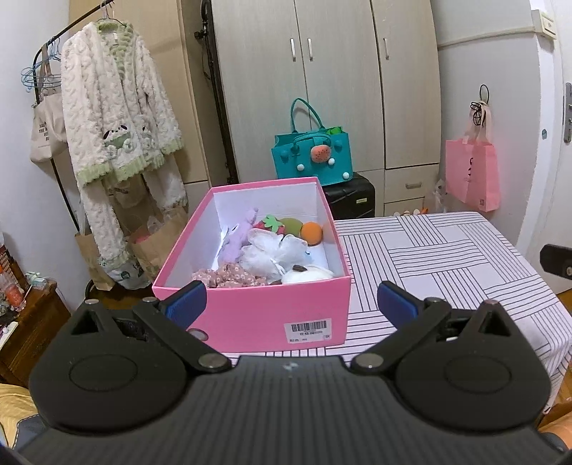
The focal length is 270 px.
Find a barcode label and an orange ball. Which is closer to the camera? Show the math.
Barcode label: at (309, 327), depth ≈ 26.6 cm
Orange ball: at (312, 233), depth ≈ 47.0 cm
Depths: 26.6 < 47.0
Answer: barcode label
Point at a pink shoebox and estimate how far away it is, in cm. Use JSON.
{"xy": [275, 311], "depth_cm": 25.2}
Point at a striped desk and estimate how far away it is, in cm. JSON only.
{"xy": [446, 250], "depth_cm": 41.5}
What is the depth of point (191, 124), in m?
1.155
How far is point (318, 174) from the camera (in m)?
1.018
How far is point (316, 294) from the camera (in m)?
0.242
